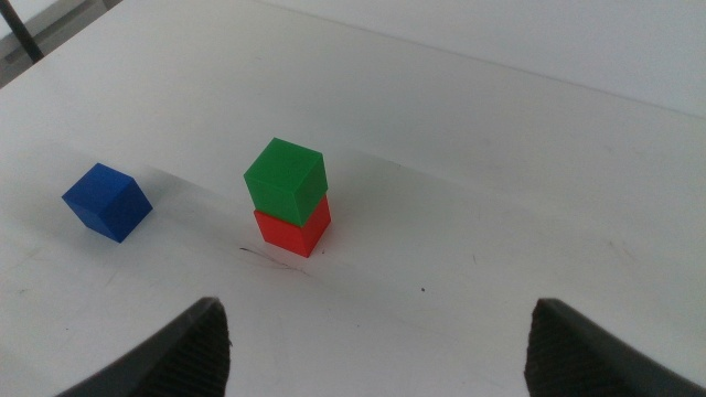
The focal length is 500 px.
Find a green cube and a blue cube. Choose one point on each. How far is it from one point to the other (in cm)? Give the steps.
Green cube: pixel (285, 175), depth ≈ 41.2 cm
Blue cube: pixel (106, 200), depth ≈ 47.7 cm
Difference in the image plane ≈ 18.0 cm
Depth difference = 47.7 - 41.2 = 6.5 cm
Total distance = √(difference in the image plane² + depth difference²) = √(18.0² + 6.5²) = 19.1 cm
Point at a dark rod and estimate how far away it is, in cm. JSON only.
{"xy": [13, 18], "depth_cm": 70.3}
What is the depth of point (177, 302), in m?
0.468
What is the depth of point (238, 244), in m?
0.503
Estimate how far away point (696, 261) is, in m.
0.456
